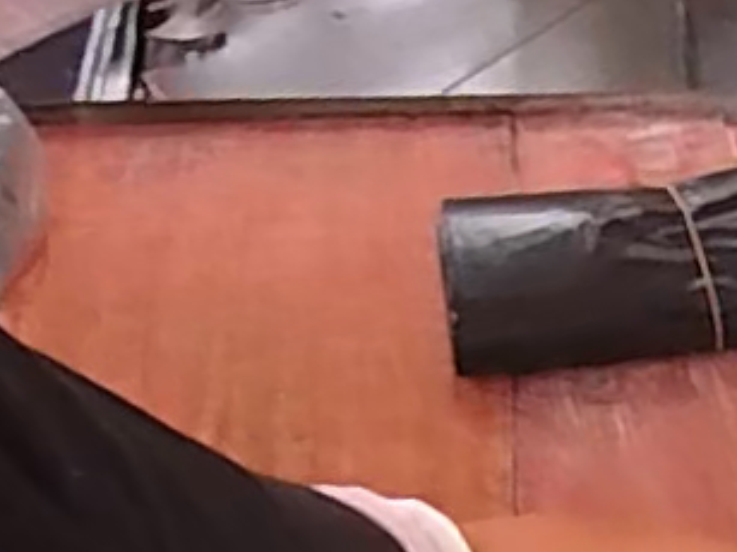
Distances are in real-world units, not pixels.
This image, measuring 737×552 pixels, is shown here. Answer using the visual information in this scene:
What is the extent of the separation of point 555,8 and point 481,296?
94.8 centimetres

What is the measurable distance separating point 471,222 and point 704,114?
186 millimetres

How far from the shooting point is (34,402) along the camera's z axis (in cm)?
27.0

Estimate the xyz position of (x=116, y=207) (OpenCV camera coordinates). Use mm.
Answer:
(-172, -47, 964)

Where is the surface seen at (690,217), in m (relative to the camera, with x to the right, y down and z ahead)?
(0.191, -0.035, 0.828)

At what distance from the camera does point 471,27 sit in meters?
1.714

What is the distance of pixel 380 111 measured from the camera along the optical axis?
3.106ft

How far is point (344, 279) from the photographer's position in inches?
33.83

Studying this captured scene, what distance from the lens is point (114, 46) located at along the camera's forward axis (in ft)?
5.915

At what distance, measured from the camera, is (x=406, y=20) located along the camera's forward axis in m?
1.728

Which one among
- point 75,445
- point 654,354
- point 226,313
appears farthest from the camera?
point 226,313

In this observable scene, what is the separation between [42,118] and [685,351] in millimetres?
467

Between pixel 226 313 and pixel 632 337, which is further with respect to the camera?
pixel 226 313

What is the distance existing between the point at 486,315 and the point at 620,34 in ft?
3.116

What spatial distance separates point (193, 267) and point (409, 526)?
1.877 ft

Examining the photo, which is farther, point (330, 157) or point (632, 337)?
point (330, 157)

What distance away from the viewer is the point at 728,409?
80.5cm

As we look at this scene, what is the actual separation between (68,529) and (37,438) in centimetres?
1.8

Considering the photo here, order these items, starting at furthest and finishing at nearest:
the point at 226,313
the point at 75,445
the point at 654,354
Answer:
the point at 226,313
the point at 654,354
the point at 75,445

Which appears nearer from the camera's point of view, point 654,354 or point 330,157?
point 654,354

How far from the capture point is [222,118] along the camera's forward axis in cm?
97.6

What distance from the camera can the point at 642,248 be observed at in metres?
0.824

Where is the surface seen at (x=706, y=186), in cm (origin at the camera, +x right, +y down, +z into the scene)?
(21.0, -5.6, 86.5)
